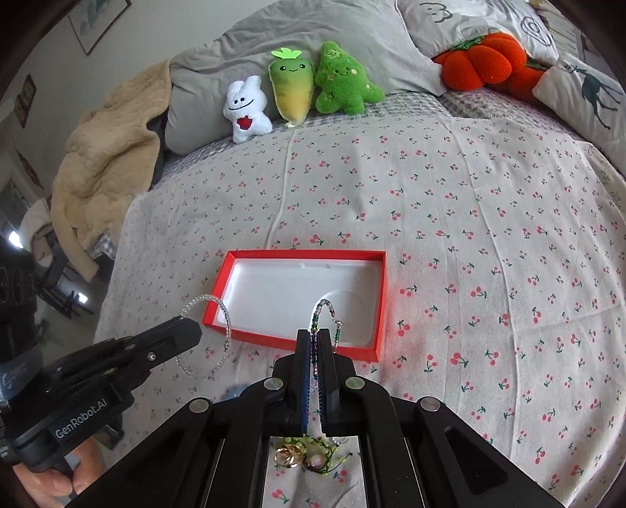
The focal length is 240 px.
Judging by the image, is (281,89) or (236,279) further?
(281,89)

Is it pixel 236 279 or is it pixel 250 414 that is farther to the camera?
pixel 236 279

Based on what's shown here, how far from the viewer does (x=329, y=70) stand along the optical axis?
0.40 metres

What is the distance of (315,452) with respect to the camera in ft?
0.59

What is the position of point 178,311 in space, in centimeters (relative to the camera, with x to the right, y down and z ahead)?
(-20.2, 5.5, 31.7)

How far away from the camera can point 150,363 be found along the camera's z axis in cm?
10.3

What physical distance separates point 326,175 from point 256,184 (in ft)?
0.42

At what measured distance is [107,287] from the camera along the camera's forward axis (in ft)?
1.68

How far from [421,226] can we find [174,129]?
792mm

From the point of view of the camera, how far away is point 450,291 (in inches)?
8.80

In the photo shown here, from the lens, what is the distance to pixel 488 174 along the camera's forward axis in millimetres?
269

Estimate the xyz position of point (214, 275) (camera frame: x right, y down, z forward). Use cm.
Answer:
(-14.6, 0.1, 33.3)

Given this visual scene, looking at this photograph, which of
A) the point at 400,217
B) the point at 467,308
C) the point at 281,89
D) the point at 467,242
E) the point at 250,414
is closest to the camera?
the point at 250,414

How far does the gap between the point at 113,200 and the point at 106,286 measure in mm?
380

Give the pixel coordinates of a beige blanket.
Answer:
[102,172]

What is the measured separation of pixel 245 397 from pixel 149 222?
62.1 centimetres

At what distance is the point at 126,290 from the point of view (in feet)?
1.39

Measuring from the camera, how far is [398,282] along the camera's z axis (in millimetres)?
249
